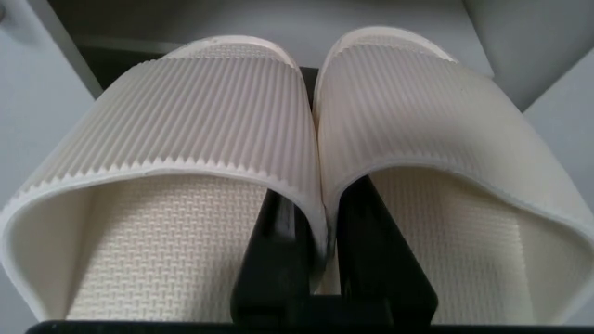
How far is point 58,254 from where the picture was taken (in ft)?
0.47

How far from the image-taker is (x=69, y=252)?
0.15 m

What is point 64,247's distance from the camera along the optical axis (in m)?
0.15

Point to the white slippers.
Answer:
(186, 121)

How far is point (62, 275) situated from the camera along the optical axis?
0.15m
